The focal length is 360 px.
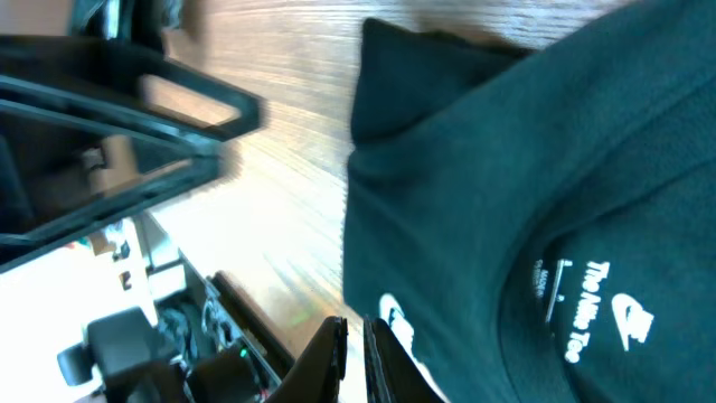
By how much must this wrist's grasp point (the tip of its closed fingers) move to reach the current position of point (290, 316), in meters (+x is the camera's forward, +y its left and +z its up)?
(0.269, 0.064, -0.082)

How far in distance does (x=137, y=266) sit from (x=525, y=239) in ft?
7.57

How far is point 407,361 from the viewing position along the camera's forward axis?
6.8cm

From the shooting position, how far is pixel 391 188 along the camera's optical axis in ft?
0.56

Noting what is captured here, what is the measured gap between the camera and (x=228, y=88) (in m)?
0.17

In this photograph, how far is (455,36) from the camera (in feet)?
0.52

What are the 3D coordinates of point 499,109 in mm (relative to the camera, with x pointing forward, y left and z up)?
(121, -48, 30)

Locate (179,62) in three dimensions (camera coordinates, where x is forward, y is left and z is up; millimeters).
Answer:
(408, 198, 156)

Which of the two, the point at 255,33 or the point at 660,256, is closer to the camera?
the point at 660,256

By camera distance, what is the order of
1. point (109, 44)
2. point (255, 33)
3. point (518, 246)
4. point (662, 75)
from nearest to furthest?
1. point (662, 75)
2. point (518, 246)
3. point (109, 44)
4. point (255, 33)

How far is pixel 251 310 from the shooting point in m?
0.45

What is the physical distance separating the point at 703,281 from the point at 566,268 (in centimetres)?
3.2

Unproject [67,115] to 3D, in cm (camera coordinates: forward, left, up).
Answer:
(9.8, 7.8, 2.3)

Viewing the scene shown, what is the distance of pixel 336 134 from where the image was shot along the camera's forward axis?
23.6cm

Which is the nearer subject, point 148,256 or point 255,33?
point 255,33

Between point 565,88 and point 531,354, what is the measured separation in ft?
0.28

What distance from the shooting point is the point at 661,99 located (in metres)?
0.09

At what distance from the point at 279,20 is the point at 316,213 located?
0.456 ft

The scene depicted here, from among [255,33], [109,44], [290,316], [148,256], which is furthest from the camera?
[148,256]

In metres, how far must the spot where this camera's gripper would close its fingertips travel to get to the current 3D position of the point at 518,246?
0.06

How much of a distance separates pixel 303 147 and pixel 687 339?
0.23 meters

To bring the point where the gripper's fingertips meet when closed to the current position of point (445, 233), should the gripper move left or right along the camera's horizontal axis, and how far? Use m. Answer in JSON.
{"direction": "right", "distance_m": 0.037}

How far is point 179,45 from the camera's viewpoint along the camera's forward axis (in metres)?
0.40

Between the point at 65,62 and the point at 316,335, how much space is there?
0.482 feet

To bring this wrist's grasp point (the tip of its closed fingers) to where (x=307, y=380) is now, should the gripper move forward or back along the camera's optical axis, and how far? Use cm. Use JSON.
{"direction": "back", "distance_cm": 3.4}

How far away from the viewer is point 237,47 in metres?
0.30

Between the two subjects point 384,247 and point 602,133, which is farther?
point 384,247
